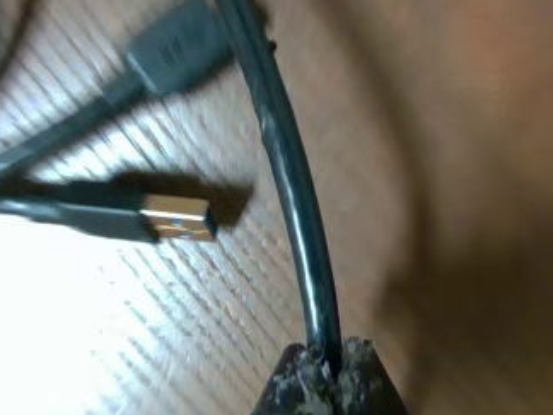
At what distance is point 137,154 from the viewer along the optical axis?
0.124 m

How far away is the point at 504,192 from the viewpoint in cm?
11.4

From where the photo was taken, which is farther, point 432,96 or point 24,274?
point 24,274

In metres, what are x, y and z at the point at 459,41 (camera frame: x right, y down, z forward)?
(0.038, -0.034, 0.111)

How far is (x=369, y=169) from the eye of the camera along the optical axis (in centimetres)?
11.7

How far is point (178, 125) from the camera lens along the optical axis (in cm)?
12.2

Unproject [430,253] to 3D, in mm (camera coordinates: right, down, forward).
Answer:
(34, 10, 118)

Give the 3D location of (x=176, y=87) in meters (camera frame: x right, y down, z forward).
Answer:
(-0.020, -0.025, 0.116)

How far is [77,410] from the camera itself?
0.137 m

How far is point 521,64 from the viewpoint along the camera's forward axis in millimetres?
109

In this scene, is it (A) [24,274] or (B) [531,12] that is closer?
(B) [531,12]

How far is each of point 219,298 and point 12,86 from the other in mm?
65

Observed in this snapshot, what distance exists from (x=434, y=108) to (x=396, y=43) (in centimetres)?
1.5

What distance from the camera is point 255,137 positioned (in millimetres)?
120

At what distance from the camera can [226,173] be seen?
12.2cm

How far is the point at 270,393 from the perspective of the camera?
0.261ft

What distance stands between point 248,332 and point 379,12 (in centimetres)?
7.5

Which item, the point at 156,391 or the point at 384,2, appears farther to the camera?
the point at 156,391

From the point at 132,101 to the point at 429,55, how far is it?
64 mm

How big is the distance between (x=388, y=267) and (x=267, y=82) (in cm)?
5.1

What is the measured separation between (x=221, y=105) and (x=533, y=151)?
67mm
